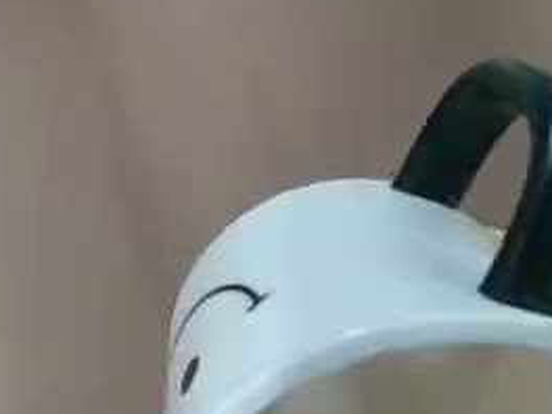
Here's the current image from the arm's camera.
Range to pixel (325, 105)? Tell me briefly.
Looking through the camera, pixel (325, 105) is about 17.0 inches away.

Find the depth of pixel (369, 199). Tell me briefly.
Pixel (369, 199) is at a depth of 6.3 inches.

Based on this photo, what's the distance between pixel (210, 327) and pixel (325, 105)? Tell me briefly.
The estimated distance from pixel (325, 105) to pixel (210, 327) is 11.8 inches.

Find the distance between pixel (212, 157) and the camera. Use a full sentence.
From where the picture was taken, pixel (212, 157) is about 16.2 inches away.

Need the farther of pixel (297, 289) and pixel (454, 214) from the camera. Use a full sentence.
Looking at pixel (297, 289) and pixel (454, 214), the one further back is pixel (454, 214).

Camera distance of pixel (210, 327)? Tell me briefly.
The camera depth at pixel (210, 327) is 5.6 inches.

What distance is pixel (484, 136) from the camera at? Tell me briefly.
The z-distance from the camera to pixel (484, 136) is 6.0 inches.

